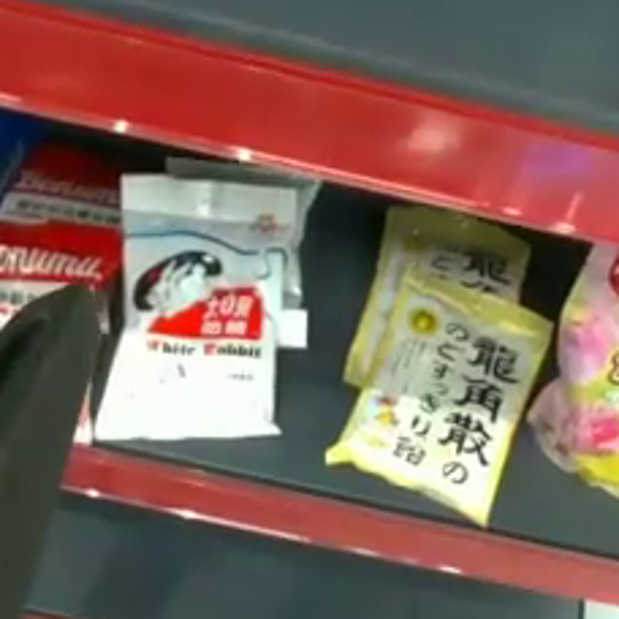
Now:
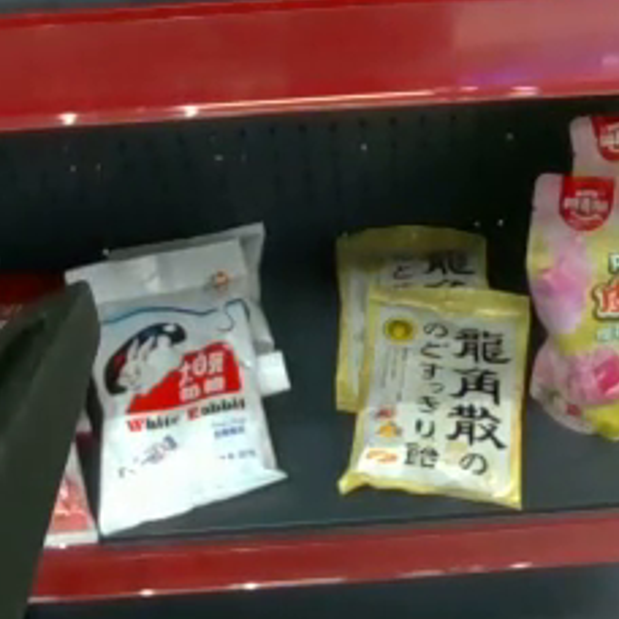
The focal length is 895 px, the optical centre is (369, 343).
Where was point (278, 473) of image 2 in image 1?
[273, 428]
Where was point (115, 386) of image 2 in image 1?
[142, 302]
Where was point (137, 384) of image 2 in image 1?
[163, 305]
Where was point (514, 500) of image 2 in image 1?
[481, 517]
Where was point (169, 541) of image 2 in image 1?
[158, 462]
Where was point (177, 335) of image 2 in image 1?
[213, 267]
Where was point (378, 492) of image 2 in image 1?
[359, 472]
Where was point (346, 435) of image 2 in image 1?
[345, 408]
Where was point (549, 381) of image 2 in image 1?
[548, 414]
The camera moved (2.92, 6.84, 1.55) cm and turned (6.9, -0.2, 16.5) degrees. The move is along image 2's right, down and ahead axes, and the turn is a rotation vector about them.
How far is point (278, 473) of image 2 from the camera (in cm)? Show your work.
In image 1: (273, 428)
Lens distortion: small
With the camera's turn undone = (273, 428) rotated by (-6.9, 0.2, -16.5) degrees = (318, 561)
Disparity in y = 561 − 473 = 88 px
Pixels from centre = 561 − 343 = 218 px
Depth = (focal length × move down − pixels from centre × move ahead) ÷ disparity = (895 × 6.84 − 218 × 1.55) ÷ 88 = (6121.8 − 337.9) ÷ 88 = 5783.9 ÷ 88 = 65.7 cm
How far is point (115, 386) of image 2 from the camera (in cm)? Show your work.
In image 1: (142, 302)
Lens distortion: small
With the camera's turn undone = (142, 302) rotated by (-6.9, 0.2, -16.5) degrees = (157, 475)
Disparity in y = 475 − 386 = 89 px
Pixels from centre = 475 − 343 = 132 px
Depth = (focal length × move down − pixels from centre × move ahead) ÷ disparity = (895 × 6.84 − 132 × 1.55) ÷ 89 = (6121.8 − 204.6) ÷ 89 = 5917.2 ÷ 89 = 66.5 cm
